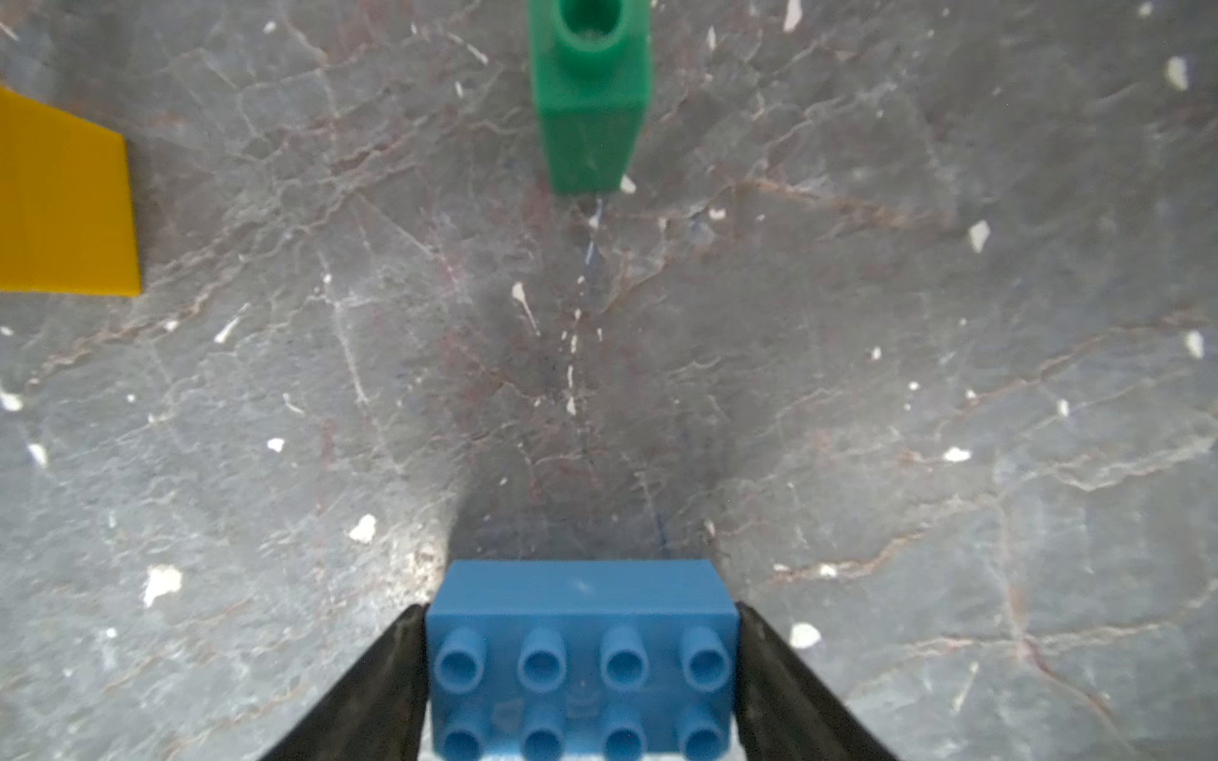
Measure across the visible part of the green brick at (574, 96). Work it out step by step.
Real size ≈ 1.5 cm
Endpoints: (532, 98), (651, 93)
Size in the image = √((651 − 532)² + (98 − 93)²) = 119 px
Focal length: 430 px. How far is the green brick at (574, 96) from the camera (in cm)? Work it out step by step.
Distance = focal length × real size ÷ size in the image = 430 × 1.5 ÷ 119 = 5.4 cm
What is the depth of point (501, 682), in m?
0.083
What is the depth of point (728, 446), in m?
0.101
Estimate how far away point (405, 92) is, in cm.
9.0
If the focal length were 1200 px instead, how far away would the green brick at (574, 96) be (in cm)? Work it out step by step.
Distance = focal length × real size ÷ size in the image = 1200 × 1.5 ÷ 119 = 15.1 cm
